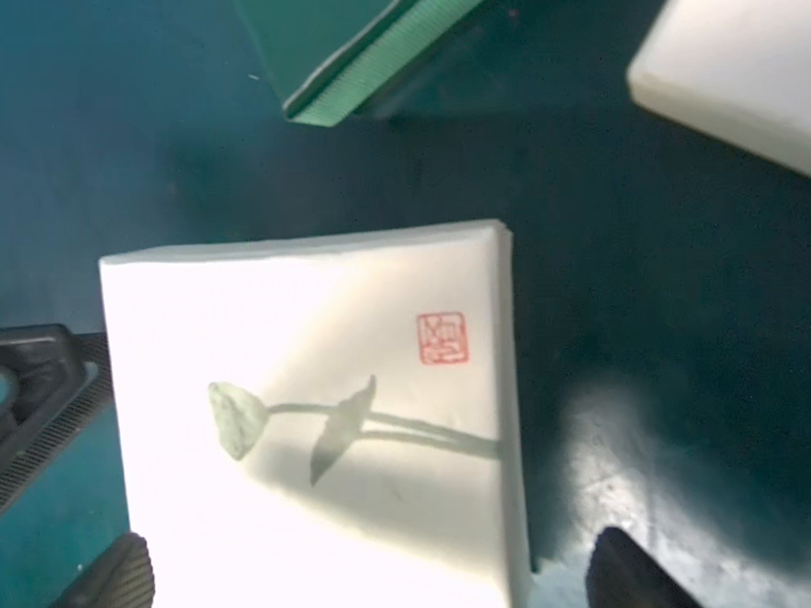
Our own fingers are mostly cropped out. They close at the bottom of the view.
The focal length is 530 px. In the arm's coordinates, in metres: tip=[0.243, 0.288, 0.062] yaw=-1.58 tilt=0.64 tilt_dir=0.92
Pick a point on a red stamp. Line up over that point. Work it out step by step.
Red stamp: at (444, 333)
Going straight down, the gripper lands at: (367, 569)
Offset right in the image ≈ 0.013 m
Offset up in the image ≈ 0.042 m
Image right, in the arm's axes = (cos(yaw), sin(yaw)) = (cos(-1.58), sin(-1.58)) = (-0.009, -1.000)
Image up, in the arm's axes = (-sin(yaw), cos(yaw)) = (1.000, -0.009)
Move = offset right * image right + offset up * image up = 0.013 * (-0.009, -1.000) + 0.042 * (1.000, -0.009) = (0.042, -0.013) m
Target = tip + move = (0.243, 0.288) + (0.042, -0.013) = (0.285, 0.275) m
Distance to move = sqrt(0.042^2 + (-0.013)^2) = 0.044 m
Lined up before moving (within 0.02 m)? 0.044 >= 0.02, so no
